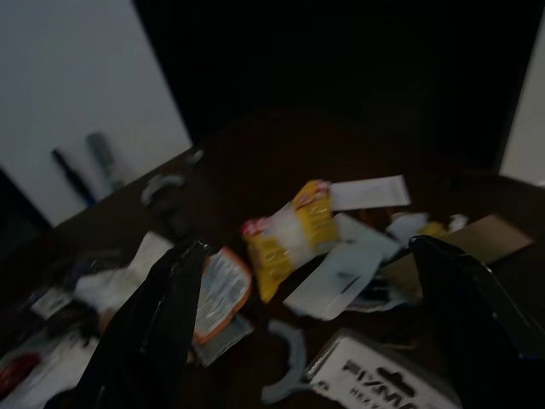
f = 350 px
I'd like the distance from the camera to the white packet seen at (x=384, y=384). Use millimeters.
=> about 254 mm
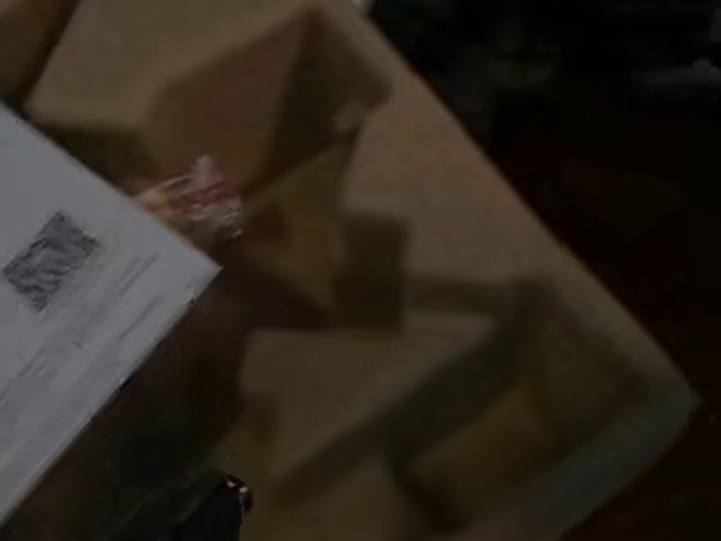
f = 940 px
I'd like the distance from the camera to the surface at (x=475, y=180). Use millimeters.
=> about 193 mm
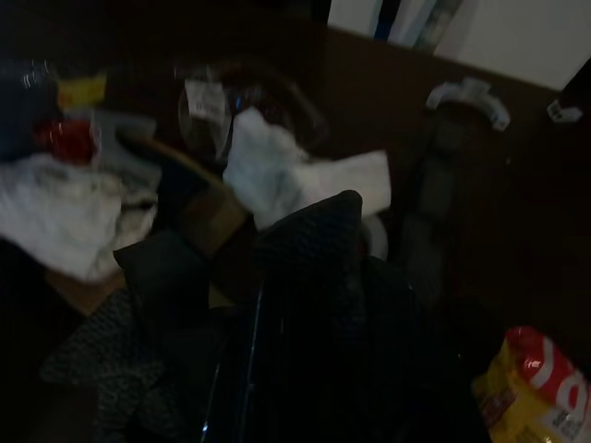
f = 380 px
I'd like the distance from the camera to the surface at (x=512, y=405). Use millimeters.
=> about 124 mm
